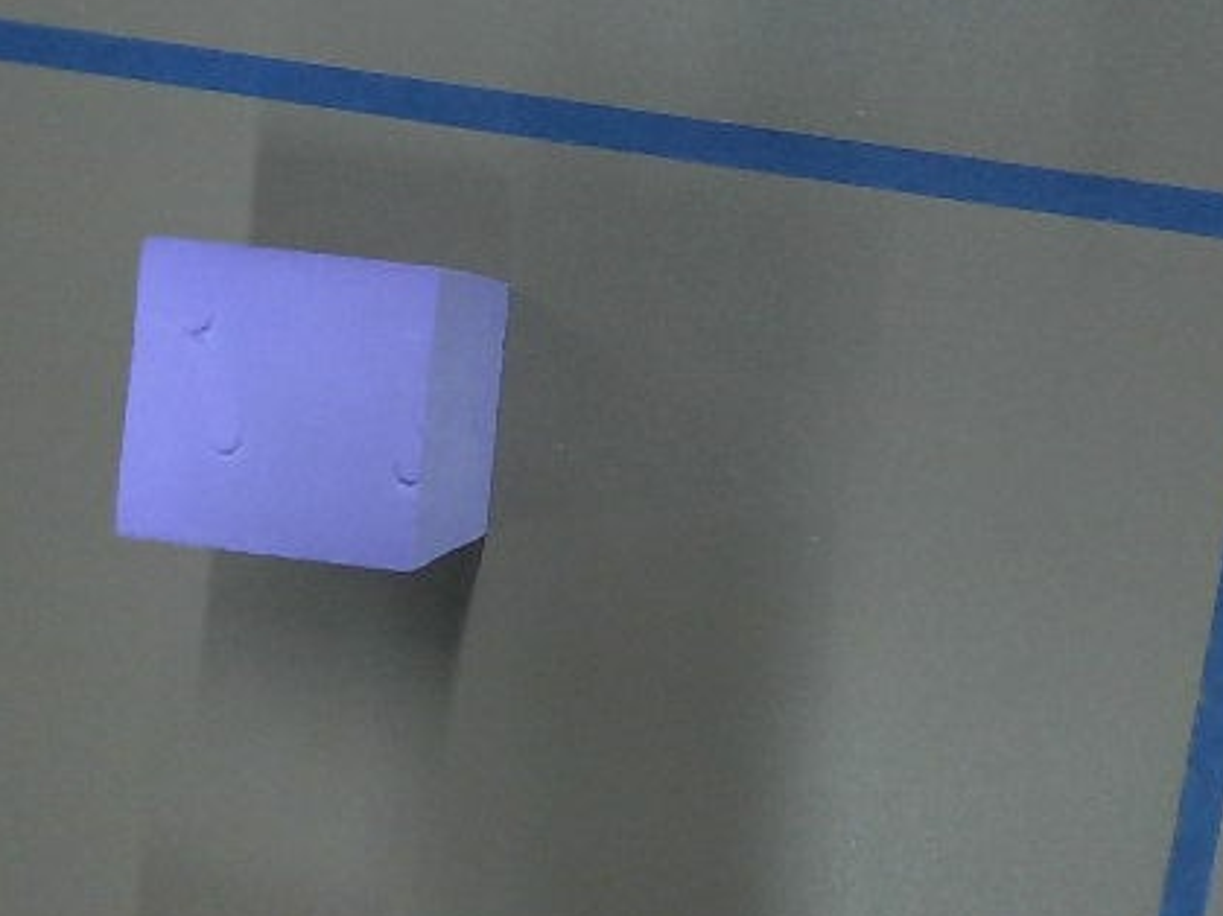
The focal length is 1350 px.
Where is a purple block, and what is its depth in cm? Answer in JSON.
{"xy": [313, 395], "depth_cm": 26.8}
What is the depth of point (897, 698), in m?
0.32
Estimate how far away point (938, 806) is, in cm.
32.0
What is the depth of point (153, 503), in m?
0.27
